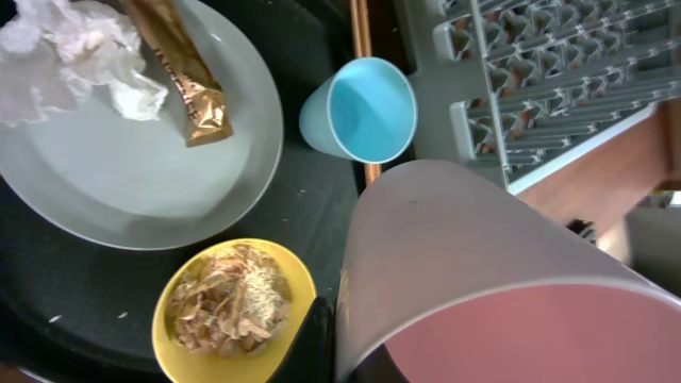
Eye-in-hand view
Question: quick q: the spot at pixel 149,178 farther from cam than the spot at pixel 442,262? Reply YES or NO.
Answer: YES

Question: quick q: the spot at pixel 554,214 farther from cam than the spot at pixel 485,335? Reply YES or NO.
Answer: YES

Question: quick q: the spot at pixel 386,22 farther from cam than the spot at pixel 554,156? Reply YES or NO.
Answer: NO

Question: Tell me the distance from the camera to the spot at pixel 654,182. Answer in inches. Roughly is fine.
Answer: 26

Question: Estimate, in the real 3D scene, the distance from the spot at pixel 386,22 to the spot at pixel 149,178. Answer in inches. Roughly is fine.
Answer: 11

